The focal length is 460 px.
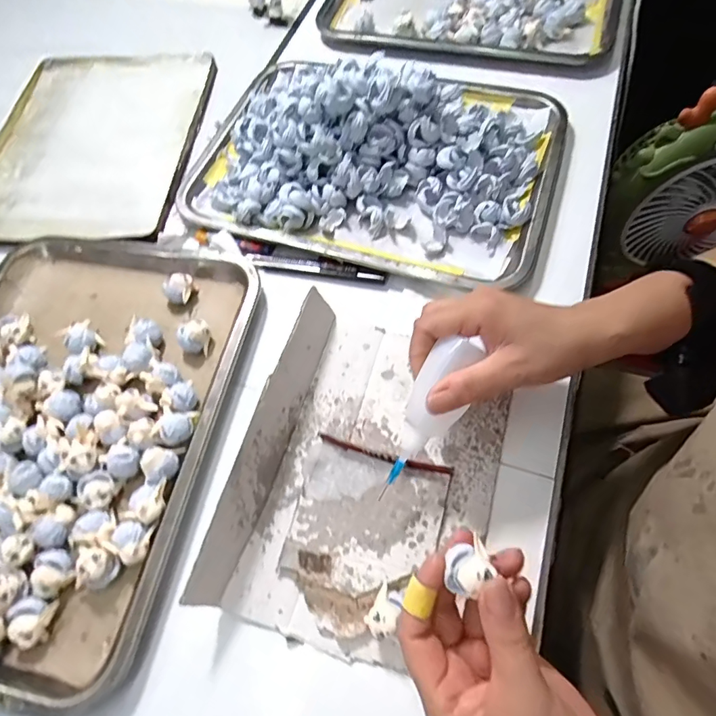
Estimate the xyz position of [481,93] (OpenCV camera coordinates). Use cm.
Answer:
(12.6, -26.9, 47.0)

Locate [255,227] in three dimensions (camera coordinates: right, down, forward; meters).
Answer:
(-0.096, -0.122, 0.430)

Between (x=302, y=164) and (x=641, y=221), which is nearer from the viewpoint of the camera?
(x=302, y=164)

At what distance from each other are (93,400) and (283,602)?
0.684 feet

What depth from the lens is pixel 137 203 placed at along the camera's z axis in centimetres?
46.3

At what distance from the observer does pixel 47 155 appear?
1.689 feet

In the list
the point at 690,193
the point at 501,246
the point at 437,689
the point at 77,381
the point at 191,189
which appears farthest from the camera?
the point at 690,193

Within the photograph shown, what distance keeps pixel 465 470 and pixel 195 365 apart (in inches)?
9.15

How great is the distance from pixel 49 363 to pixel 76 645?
8.66 inches

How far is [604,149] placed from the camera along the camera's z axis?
426mm

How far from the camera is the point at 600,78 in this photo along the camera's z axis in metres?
0.469

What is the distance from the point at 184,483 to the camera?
1.072 ft

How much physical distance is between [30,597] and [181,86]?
1.729 ft

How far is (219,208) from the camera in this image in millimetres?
453

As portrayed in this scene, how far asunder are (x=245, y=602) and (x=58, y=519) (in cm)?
14.3

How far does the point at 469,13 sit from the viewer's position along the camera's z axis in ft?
1.642

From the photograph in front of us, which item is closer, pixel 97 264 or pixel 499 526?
pixel 499 526

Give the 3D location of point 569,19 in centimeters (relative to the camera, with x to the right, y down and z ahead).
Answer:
(21.9, -35.1, 47.8)

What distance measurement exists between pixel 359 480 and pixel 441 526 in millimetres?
65

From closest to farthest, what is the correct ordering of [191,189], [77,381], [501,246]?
[77,381]
[501,246]
[191,189]

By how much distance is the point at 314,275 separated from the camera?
0.416 m

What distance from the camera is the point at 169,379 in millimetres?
359

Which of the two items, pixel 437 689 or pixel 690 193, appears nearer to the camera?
pixel 437 689
